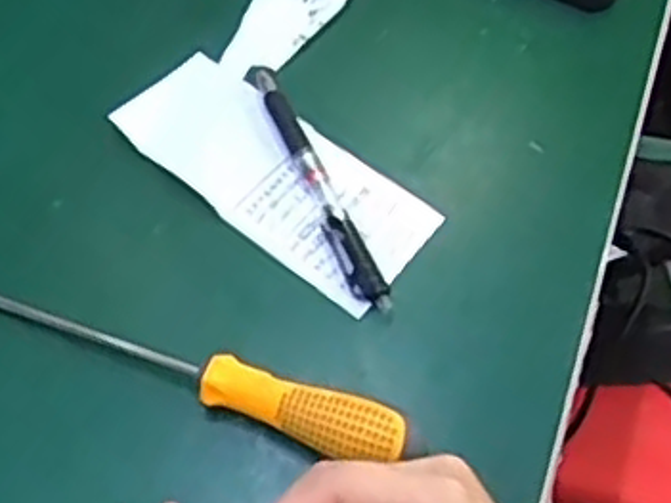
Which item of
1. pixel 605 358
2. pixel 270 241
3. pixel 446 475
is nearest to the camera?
pixel 446 475

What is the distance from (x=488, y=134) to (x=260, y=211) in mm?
120

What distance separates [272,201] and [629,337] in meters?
0.297

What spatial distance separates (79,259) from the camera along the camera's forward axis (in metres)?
0.507

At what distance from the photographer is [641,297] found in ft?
2.275

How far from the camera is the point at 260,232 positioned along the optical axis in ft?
1.650

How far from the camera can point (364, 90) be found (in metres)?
0.534

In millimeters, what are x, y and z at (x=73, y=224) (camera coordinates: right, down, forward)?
(-124, -13, 507)

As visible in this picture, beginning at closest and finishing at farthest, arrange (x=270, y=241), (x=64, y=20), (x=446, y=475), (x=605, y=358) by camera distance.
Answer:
1. (x=446, y=475)
2. (x=270, y=241)
3. (x=64, y=20)
4. (x=605, y=358)

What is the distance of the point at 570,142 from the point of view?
0.518 m

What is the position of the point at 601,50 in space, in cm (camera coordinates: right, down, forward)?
(13.4, -10.1, 53.3)

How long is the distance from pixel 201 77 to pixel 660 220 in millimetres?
339

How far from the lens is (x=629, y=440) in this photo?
0.713 m

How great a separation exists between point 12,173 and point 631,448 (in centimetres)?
43.6

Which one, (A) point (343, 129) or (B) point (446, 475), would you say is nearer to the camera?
(B) point (446, 475)

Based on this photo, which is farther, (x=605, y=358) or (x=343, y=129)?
(x=605, y=358)

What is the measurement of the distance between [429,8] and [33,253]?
236 millimetres

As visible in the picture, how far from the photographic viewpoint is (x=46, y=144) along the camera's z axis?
20.39 inches

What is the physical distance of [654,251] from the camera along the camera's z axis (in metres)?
0.710

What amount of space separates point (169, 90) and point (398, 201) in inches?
5.14

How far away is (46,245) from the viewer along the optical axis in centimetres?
50.7

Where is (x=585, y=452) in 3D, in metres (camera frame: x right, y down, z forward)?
(0.164, 0.131, 0.708)
